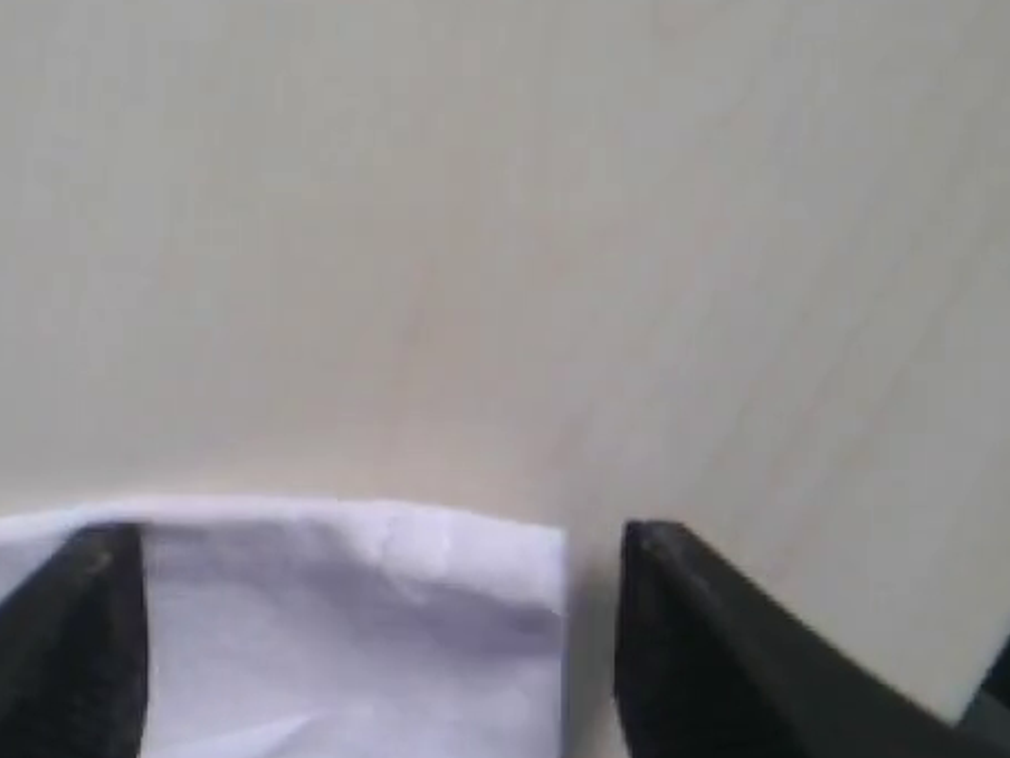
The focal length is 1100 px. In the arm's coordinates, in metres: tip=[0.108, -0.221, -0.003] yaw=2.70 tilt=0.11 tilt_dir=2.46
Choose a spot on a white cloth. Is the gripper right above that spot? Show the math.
White cloth: pixel (356, 658)
Where the gripper would land: (380, 586)
Offset right in the picture ≈ -0.002 m
Offset up in the picture ≈ -0.011 m
Picture right, in the arm's axes = (cos(yaw), sin(yaw)) = (cos(2.70), sin(2.70)) = (-0.904, 0.427)
Picture up, in the arm's axes = (-sin(yaw), cos(yaw)) = (-0.427, -0.904)
Move = offset right × picture right + offset up × picture up = -0.002 × (-0.904, 0.427) + (-0.011) × (-0.427, -0.904) = (0.007, 0.009) m
Target = tip + move = (0.108, -0.221) + (0.007, 0.009) = (0.115, -0.212) m
Length of the move = √(0.007² + 0.009²) = 0.011 m
Lined up (within 0.02 m)? 0.011 < 0.02, so yes
